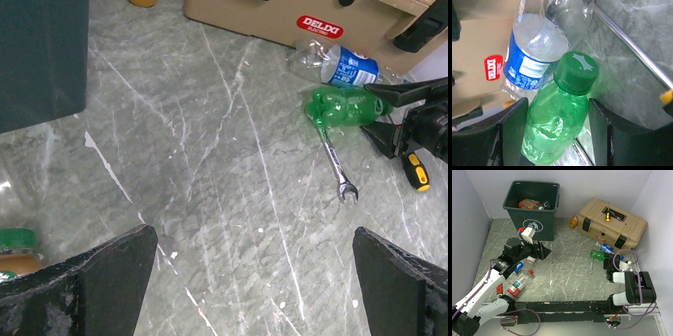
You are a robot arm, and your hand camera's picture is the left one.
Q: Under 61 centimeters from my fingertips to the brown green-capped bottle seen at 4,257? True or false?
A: true
